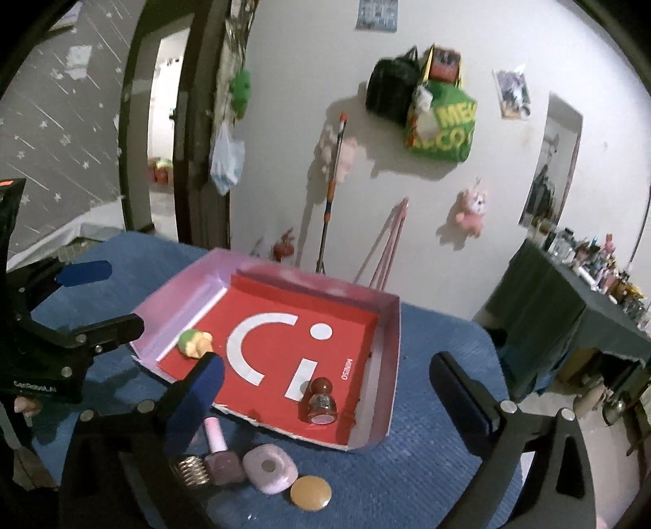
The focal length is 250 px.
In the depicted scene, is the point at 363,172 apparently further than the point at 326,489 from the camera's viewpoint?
Yes

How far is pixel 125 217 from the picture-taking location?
5.794 ft

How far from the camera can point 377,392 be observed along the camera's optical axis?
29.1 cm

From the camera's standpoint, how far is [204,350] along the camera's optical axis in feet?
0.911

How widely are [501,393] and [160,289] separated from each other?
540 millimetres

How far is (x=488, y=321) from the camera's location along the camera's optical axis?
4.763 ft

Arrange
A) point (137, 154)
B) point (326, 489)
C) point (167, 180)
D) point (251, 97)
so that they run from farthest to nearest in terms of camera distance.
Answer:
point (167, 180) → point (137, 154) → point (251, 97) → point (326, 489)

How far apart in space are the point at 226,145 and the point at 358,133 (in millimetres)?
663

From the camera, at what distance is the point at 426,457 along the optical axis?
0.219 meters

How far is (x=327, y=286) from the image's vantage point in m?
0.381

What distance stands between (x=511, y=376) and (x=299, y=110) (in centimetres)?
187.3

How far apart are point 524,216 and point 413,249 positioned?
727mm

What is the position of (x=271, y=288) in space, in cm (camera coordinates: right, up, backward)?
(-8.9, -0.9, -39.9)

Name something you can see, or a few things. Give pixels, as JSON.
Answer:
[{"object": "shallow red cardboard tray", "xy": [377, 382]}]

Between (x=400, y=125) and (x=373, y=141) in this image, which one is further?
(x=373, y=141)

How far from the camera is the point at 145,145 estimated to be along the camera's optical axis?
1.642m

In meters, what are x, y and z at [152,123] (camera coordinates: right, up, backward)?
(-3.311, 3.038, -3.143)

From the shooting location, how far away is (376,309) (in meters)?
0.375
